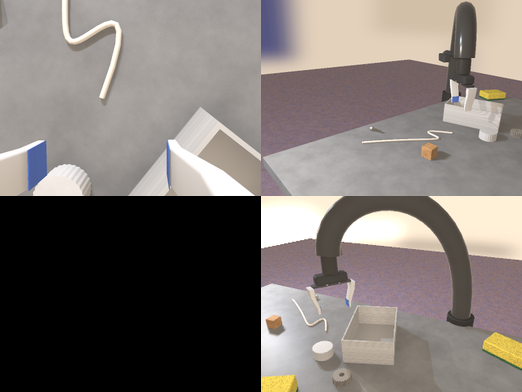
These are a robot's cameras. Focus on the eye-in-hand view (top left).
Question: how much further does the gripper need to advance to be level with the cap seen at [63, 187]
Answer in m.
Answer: about 0.065 m

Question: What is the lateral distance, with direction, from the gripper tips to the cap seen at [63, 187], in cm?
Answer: left: 5.8 cm

